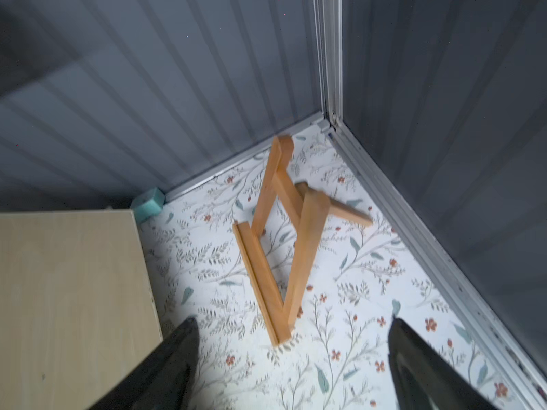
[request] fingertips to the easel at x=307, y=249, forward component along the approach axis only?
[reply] 11.7cm
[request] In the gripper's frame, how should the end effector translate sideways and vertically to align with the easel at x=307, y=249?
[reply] 0.9cm right, then 5.0cm down
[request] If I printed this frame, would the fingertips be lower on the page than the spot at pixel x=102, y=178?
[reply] yes
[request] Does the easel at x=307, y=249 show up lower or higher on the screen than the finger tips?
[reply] higher
